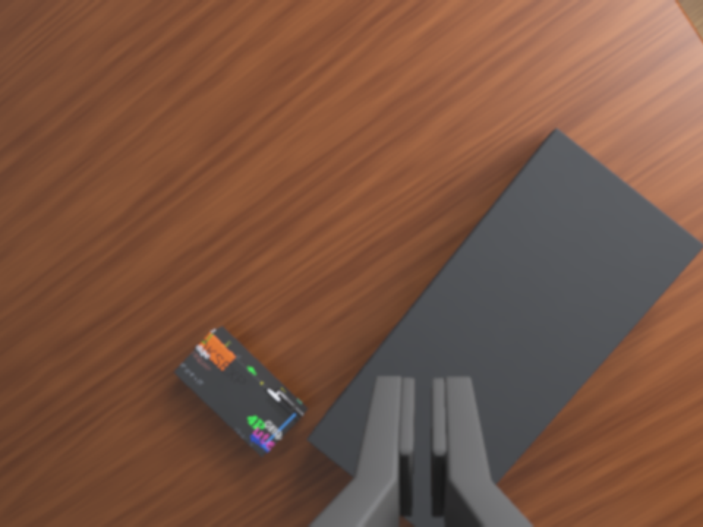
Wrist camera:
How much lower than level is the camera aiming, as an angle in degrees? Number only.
76
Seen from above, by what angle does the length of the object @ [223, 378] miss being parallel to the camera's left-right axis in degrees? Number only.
43
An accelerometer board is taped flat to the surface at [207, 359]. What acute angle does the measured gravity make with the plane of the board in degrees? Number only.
90
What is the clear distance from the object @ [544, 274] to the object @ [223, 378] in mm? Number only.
14
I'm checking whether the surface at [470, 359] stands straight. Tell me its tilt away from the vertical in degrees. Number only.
90
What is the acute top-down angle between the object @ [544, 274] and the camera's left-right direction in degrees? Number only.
53
